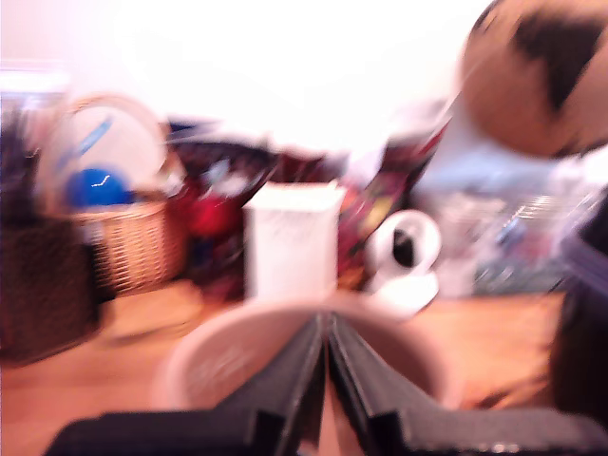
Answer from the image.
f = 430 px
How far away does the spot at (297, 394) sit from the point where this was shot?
about 0.086 m
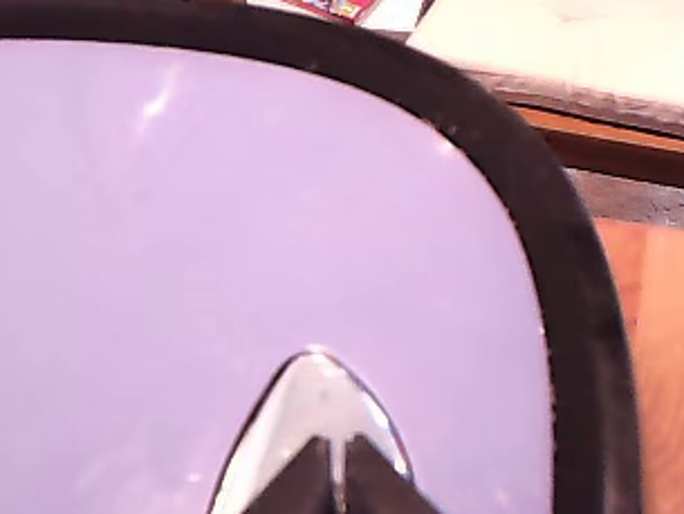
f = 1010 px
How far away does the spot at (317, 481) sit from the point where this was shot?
about 0.117 m
